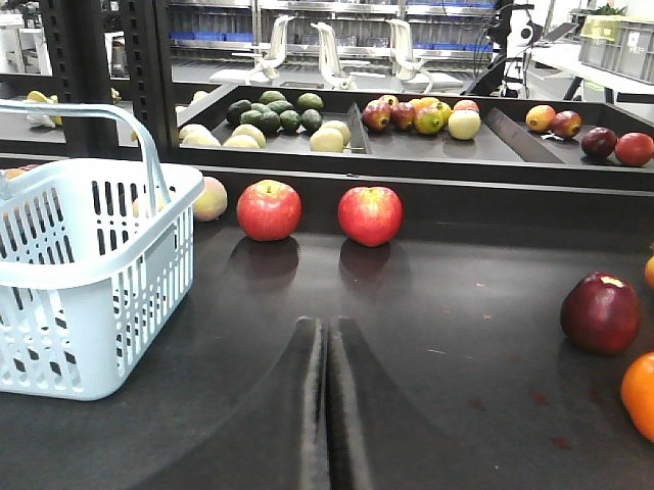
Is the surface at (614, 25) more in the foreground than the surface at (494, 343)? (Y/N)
N
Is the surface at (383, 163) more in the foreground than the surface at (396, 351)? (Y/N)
N
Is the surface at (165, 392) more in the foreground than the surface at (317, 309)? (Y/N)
Y
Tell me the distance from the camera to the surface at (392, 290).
66.3 centimetres
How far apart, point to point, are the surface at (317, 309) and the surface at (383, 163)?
42.0 centimetres
